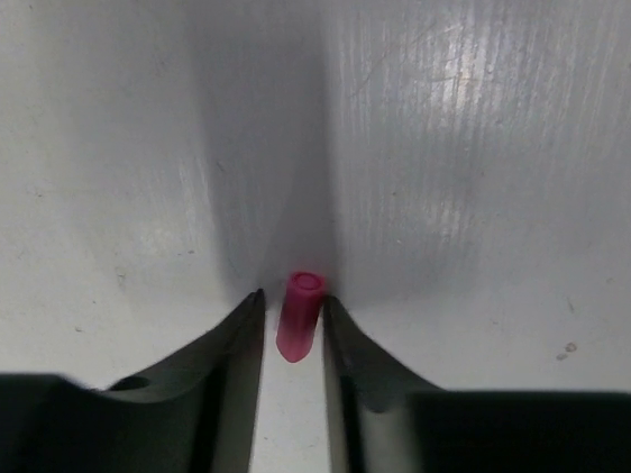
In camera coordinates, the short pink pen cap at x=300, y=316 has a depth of 146 millimeters.
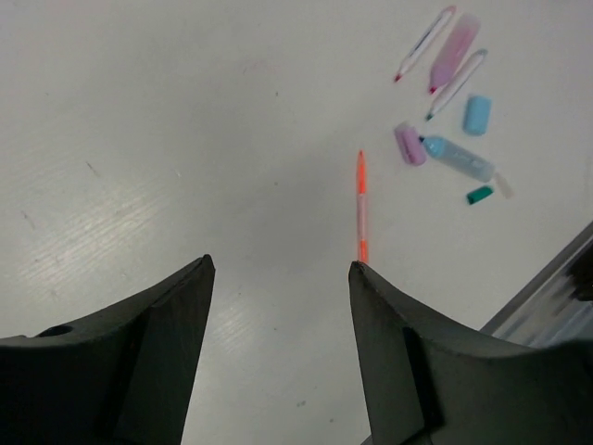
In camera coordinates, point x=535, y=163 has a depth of 450 millimeters.
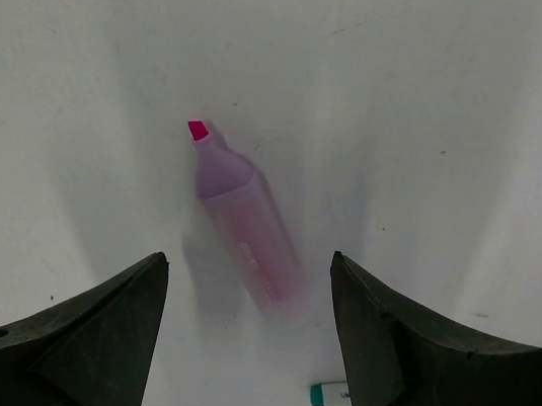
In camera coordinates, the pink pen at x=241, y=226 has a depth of 157 millimeters.
